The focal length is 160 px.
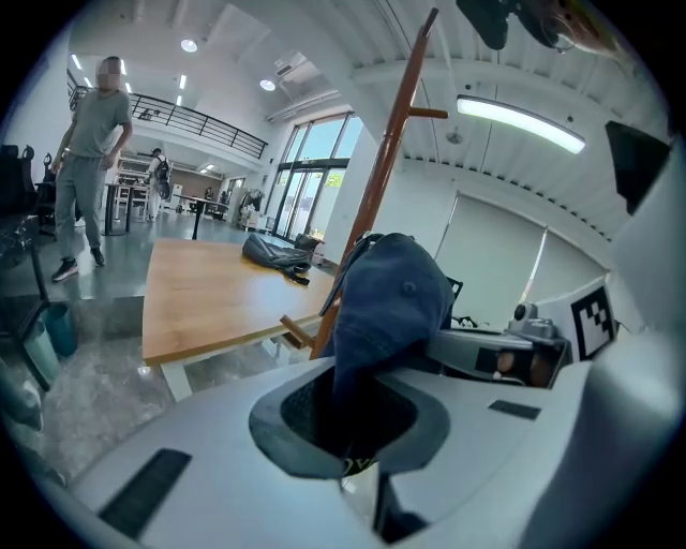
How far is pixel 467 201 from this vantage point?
2319 mm

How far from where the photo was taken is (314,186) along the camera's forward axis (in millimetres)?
4321

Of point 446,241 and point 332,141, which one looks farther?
point 332,141

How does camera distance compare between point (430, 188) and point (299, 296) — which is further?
point (430, 188)

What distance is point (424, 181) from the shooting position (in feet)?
8.348

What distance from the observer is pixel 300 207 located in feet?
15.263

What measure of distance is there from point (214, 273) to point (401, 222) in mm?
2982

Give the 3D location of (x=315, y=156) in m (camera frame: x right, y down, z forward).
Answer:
(-0.828, -3.663, 4.238)

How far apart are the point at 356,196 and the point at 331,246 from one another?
4.037ft

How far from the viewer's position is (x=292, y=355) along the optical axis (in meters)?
1.360

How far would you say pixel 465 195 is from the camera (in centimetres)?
229.8

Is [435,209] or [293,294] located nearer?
[293,294]

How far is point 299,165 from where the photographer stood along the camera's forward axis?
4529 mm

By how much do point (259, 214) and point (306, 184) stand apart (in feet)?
6.531

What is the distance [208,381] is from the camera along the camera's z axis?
2.800ft

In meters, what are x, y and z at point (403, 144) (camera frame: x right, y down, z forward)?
(1.038, -2.257, 2.219)

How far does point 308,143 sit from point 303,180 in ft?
4.809
